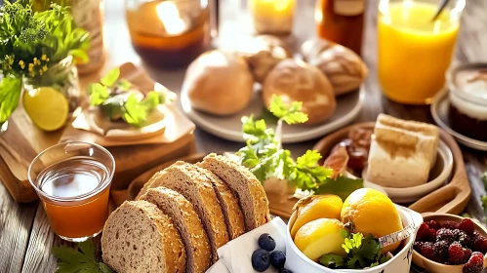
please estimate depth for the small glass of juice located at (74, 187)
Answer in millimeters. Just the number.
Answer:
947
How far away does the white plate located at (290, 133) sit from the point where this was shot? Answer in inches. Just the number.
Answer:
43.5
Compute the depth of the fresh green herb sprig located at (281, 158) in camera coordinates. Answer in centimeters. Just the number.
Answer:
96.8
